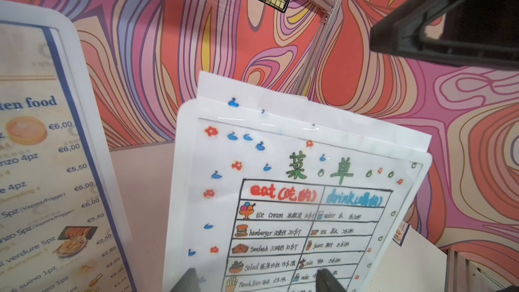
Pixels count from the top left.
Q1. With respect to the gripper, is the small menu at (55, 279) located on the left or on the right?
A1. left

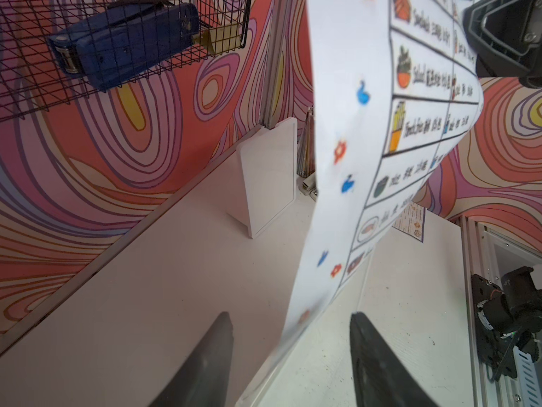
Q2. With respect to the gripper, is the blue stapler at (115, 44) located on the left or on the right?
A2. left

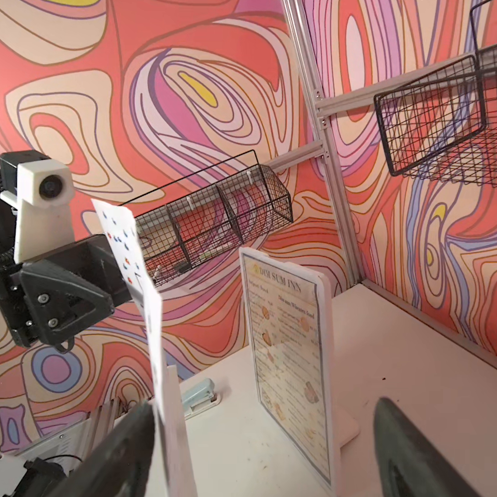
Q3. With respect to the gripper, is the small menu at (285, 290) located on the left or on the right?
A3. right

